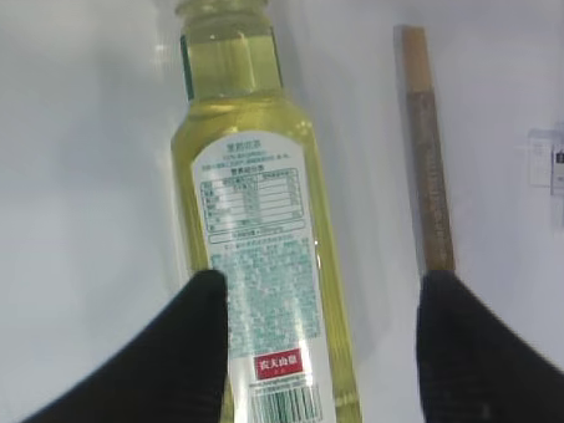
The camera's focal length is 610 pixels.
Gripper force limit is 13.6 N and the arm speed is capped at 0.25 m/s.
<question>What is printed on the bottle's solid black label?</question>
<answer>The label isn't solid black; it is mostly pale with teal print and a small red patch.</answer>
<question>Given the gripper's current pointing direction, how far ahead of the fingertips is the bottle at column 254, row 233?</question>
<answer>102 mm</answer>
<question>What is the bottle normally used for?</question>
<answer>Holding a drink</answer>
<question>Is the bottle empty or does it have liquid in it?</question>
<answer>It has yellowish liquid in it.</answer>
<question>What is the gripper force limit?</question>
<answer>13.6 N</answer>
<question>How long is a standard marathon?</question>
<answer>About 42.2 km</answer>
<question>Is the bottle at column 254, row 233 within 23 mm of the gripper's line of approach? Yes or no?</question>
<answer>no</answer>
